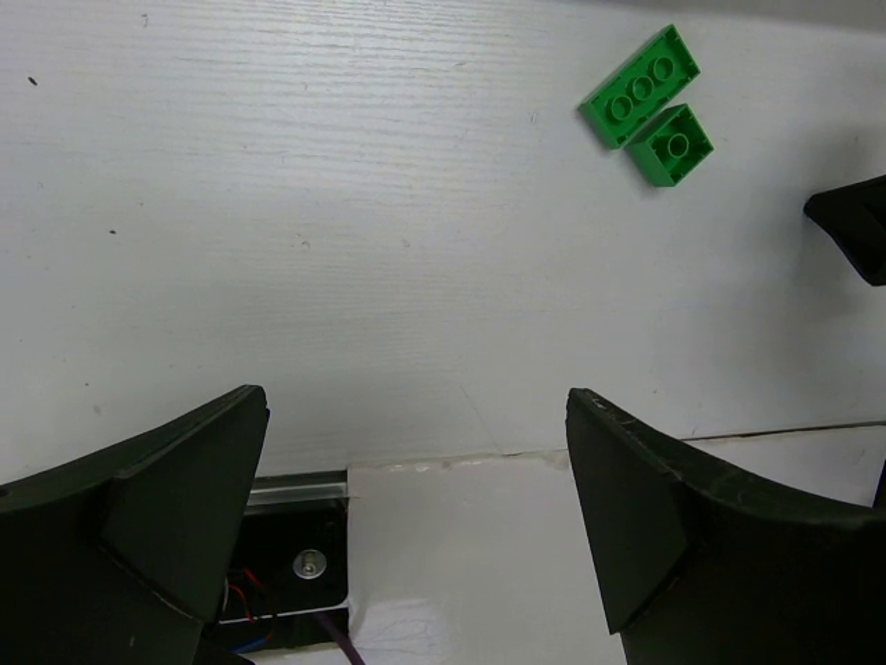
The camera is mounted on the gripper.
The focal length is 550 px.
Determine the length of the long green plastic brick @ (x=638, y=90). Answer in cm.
Roughly 6.7 cm
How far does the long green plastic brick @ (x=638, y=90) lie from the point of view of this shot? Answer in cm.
Roughly 30.1 cm
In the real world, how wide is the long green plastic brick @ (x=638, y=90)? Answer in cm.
Roughly 3.2 cm
